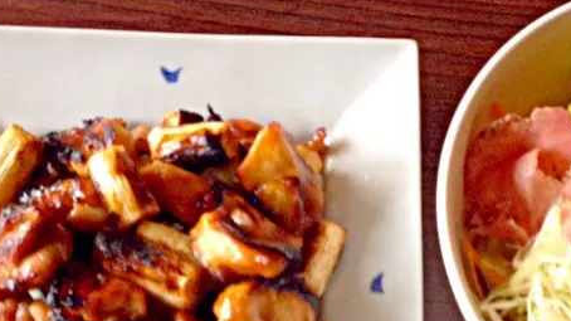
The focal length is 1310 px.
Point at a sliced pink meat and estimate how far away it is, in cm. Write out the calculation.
Pixel: (518, 173)
Endpoints: (477, 237), (560, 107)
Span in pixels = sqrt((560 - 477)^2 + (237 - 107)^2) = 154 px
Physical span: about 6.3 cm
Depth = focal length * physical span / span in pixels = 1310 * 6.3 / 154 = 53.6 cm
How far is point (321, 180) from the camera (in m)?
0.571
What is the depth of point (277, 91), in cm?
57.9
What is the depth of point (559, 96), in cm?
56.6
